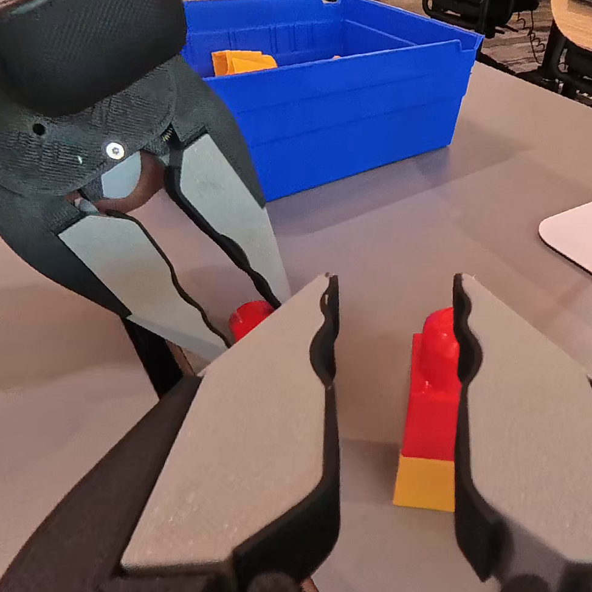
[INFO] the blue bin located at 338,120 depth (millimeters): 399
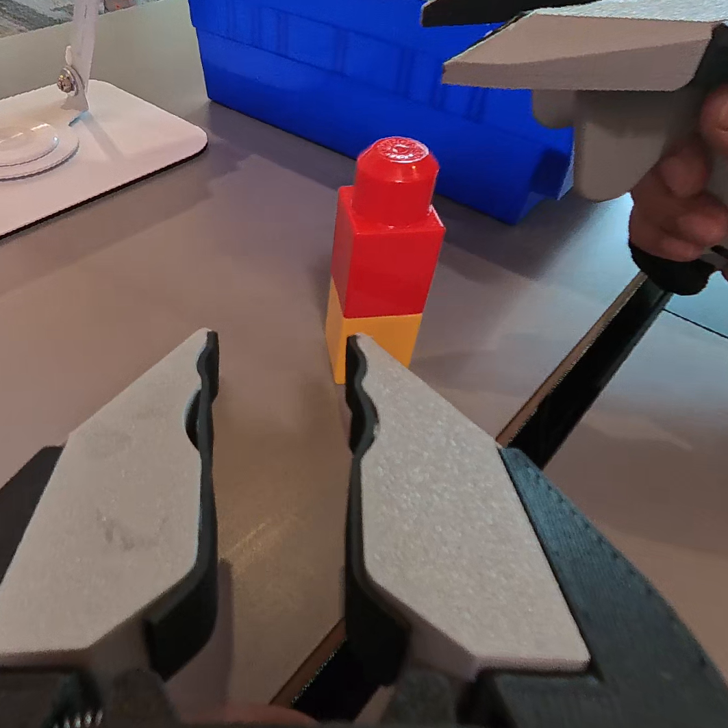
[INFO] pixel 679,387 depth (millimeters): 265
